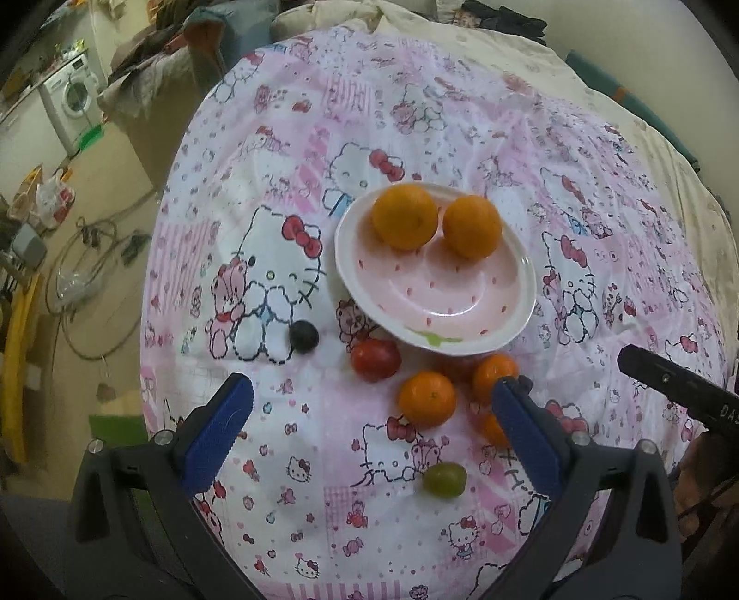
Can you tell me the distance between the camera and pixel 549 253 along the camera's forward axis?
28.6 centimetres

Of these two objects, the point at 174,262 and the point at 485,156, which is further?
the point at 485,156

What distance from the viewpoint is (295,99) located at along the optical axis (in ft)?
1.098

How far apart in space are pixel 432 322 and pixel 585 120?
33.86 inches

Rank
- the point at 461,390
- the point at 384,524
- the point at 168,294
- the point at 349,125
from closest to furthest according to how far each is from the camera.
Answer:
1. the point at 384,524
2. the point at 461,390
3. the point at 168,294
4. the point at 349,125

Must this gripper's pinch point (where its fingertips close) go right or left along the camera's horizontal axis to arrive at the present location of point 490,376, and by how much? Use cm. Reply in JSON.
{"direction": "right", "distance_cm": 9.1}

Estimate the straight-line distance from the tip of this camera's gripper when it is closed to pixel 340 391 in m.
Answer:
0.084

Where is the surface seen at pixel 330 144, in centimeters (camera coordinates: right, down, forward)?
(-5.1, -19.2, 32.2)

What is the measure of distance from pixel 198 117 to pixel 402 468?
43.5 centimetres

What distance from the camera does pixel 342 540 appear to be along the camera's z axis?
14.3 cm

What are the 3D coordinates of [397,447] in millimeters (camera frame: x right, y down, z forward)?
(19, 111, 188)

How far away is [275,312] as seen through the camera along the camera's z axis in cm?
21.2

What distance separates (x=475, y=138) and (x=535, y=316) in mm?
313

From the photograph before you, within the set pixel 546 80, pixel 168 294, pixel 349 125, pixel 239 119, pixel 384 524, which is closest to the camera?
pixel 384 524

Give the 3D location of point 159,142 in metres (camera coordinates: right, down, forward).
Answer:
(-0.566, -0.410, 0.519)

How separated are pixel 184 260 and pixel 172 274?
2.0 centimetres

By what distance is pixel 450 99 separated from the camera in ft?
1.395

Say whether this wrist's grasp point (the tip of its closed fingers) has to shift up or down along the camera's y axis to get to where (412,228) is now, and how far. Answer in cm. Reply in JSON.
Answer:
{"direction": "up", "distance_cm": 9.4}

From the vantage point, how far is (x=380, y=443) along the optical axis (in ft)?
0.613

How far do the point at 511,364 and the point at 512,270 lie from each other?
4.41 inches

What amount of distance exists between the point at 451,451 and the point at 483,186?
1.000 ft

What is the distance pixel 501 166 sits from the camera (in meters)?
0.357

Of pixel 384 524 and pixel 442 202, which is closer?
pixel 384 524

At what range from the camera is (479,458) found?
0.621 ft

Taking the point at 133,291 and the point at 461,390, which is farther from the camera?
the point at 133,291

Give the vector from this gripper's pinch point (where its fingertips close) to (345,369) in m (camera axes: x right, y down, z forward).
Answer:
(-0.019, 0.022, 0.082)

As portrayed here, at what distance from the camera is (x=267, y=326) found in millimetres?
205
